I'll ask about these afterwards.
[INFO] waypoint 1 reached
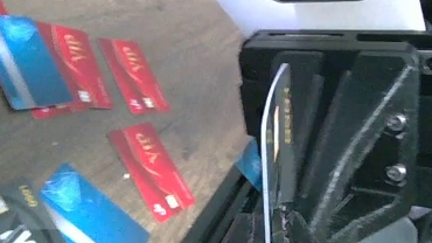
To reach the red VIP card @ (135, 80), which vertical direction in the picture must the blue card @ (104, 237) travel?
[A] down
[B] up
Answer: B
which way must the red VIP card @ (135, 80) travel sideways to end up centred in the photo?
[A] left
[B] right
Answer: B
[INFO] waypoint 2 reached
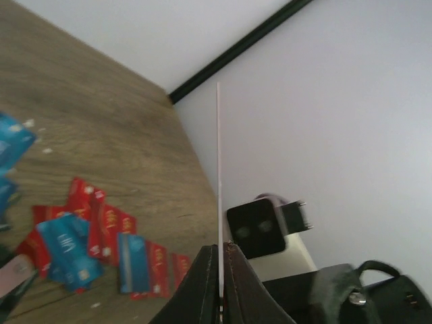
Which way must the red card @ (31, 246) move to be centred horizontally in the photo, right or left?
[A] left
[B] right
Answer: B
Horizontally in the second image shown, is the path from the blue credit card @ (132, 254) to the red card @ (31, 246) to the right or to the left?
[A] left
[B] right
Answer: A
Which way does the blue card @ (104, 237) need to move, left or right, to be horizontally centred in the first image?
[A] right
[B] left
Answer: A
